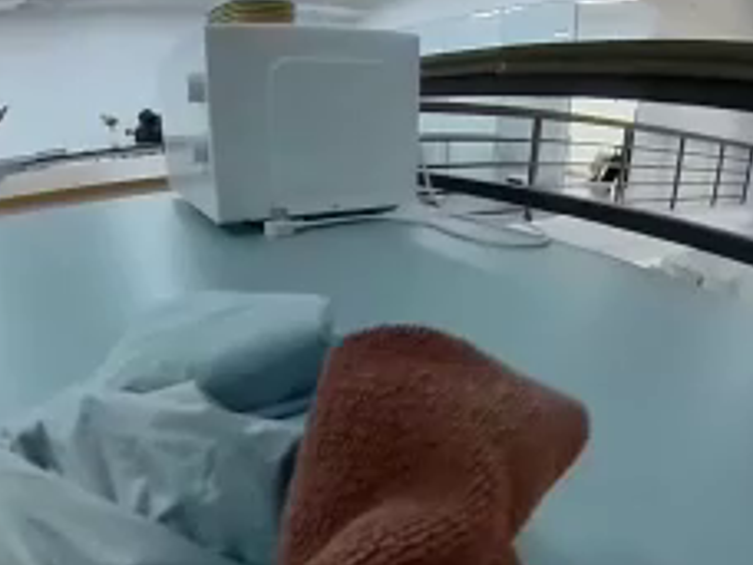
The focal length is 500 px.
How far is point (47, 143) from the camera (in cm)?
469.0
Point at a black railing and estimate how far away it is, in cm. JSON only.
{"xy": [606, 160], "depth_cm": 414.9}
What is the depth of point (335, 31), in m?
0.550
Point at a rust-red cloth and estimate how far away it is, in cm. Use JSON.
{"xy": [430, 447], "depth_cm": 9.6}
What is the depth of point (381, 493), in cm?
9.4
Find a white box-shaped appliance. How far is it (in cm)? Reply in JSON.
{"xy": [285, 123], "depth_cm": 57.7}
